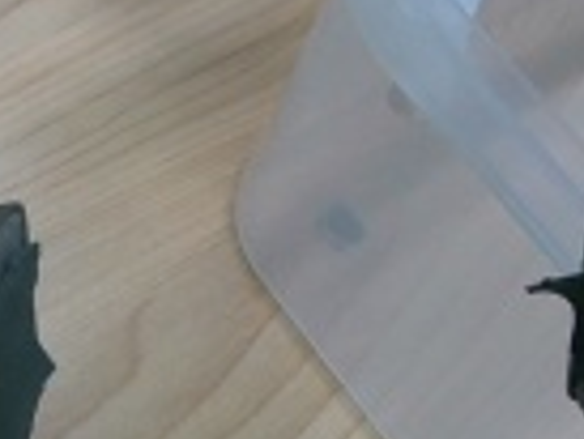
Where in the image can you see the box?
(390, 262)

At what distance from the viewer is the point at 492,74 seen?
0.447ft

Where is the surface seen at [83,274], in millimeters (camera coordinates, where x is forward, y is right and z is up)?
(214, -49, -13)

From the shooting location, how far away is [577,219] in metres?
0.132

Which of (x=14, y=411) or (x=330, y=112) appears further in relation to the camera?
(x=330, y=112)

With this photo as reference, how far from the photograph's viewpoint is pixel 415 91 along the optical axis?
0.144 metres

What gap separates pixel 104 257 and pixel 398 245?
0.247 feet

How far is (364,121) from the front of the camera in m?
0.245

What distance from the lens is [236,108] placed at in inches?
9.77

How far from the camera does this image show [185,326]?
0.216 m

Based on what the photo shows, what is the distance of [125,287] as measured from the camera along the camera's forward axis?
0.216 m

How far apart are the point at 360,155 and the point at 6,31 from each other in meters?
0.097

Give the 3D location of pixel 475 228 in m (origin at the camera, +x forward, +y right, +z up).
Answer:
(0.251, 0.049, -0.003)

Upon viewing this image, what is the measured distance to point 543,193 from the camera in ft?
0.444

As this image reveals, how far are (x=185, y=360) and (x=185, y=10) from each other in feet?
0.332

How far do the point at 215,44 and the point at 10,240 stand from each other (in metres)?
0.166
